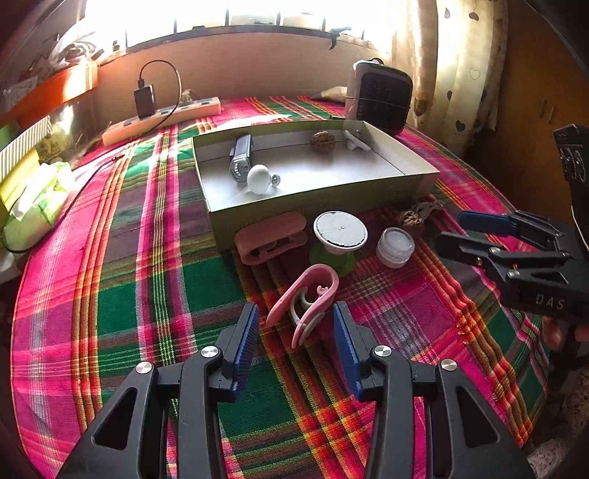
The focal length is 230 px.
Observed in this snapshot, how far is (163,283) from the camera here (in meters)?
0.135

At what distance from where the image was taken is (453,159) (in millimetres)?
354

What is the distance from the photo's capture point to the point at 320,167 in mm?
241

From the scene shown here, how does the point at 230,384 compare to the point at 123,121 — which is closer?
the point at 230,384

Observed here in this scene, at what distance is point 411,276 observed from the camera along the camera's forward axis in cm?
15.5

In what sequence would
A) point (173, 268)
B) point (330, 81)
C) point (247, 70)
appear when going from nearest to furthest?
point (173, 268) → point (247, 70) → point (330, 81)

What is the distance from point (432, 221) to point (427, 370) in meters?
0.183

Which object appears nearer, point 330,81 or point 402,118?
point 402,118

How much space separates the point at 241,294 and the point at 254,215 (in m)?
0.050

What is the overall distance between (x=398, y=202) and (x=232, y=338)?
20.0cm

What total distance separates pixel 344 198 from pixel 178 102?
0.385 m

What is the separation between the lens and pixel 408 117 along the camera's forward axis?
0.505m

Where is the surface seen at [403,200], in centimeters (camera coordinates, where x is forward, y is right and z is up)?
(21.2, 11.3, 5.2)

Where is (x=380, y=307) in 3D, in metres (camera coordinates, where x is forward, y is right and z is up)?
(0.138, 0.056, -0.037)

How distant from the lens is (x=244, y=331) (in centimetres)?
8.9

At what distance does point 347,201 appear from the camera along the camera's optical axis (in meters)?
0.174

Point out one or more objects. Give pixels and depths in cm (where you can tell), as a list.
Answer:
- pink clip (307, 299)
- box (405, 177): 18.2 cm

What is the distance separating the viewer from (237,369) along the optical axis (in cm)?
7.0
